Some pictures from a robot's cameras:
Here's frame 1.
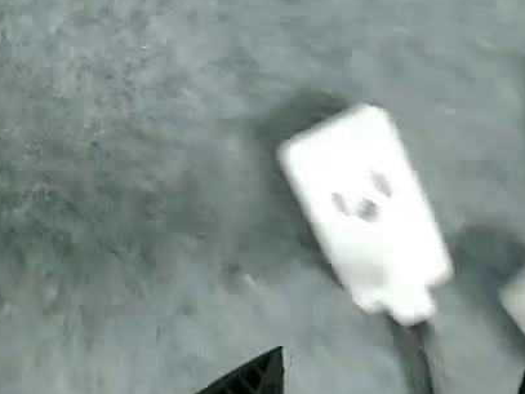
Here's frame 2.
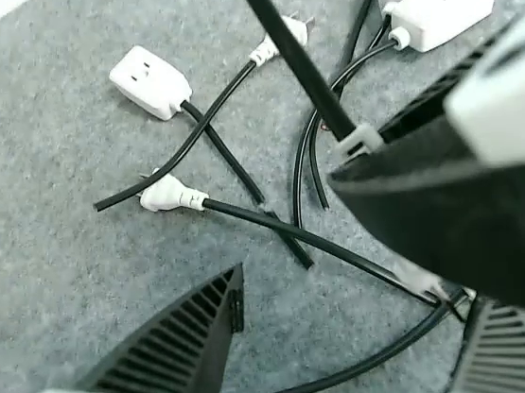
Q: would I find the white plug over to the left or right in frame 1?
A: right
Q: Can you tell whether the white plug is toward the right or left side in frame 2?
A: left
